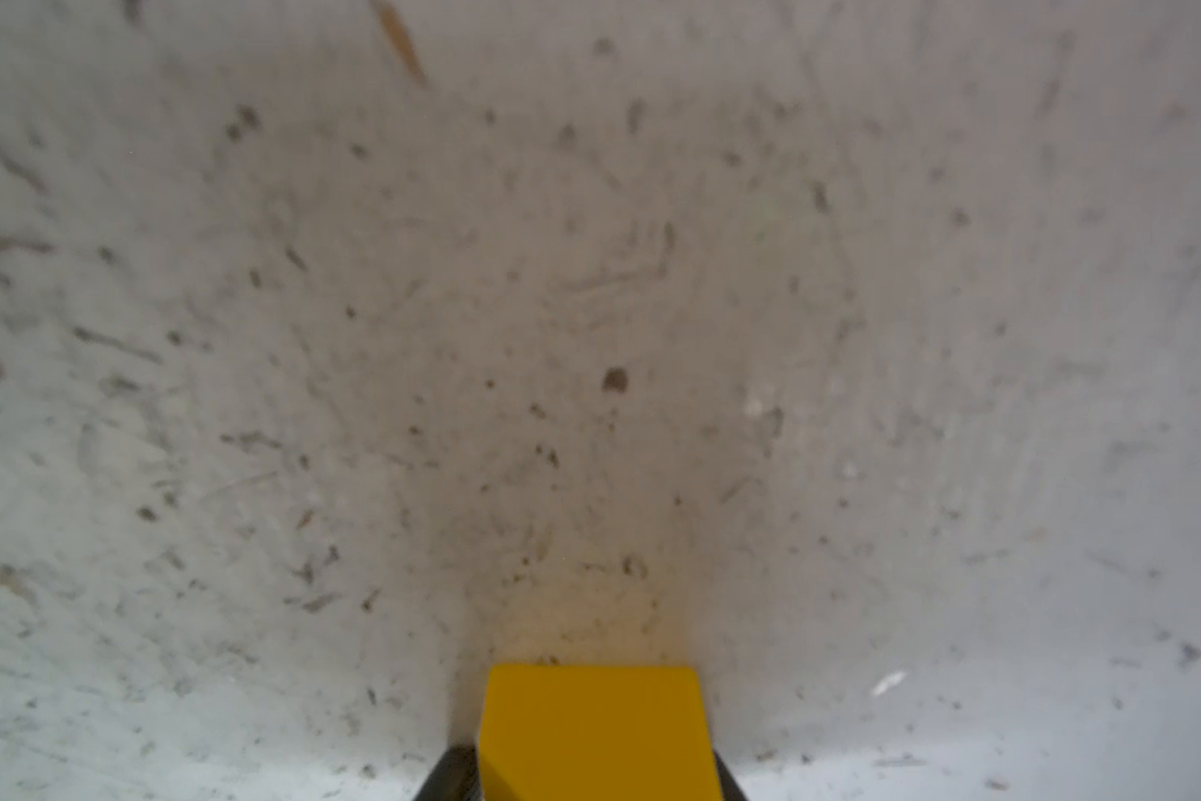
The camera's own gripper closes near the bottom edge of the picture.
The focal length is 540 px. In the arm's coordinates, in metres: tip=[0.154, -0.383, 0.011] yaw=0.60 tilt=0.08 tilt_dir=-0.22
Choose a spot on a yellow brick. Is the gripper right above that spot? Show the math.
Yellow brick: pixel (607, 795)
Where the gripper would land: (581, 772)
Error right in the picture ≈ 0.003 m
Error up in the picture ≈ 0.024 m, ignoring height (the point only appears below the landing spot because of the viewpoint)
Picture right, in the arm's axes = (cos(yaw), sin(yaw)) = (cos(0.60), sin(0.60)) = (0.825, 0.565)
Picture up, in the arm's axes = (-sin(yaw), cos(yaw)) = (-0.565, 0.825)
Move = error right × picture right + error up × picture up = 0.003 × (0.825, 0.565) + 0.024 × (-0.565, 0.825) = (-0.011, 0.021) m
Target = tip + move = (0.154, -0.383) + (-0.011, 0.021) = (0.143, -0.362) m
Length of the move = √((-0.011)² + 0.021²) = 0.024 m
Lined up (within 0.02 m)? 0.024 ≥ 0.02, so no
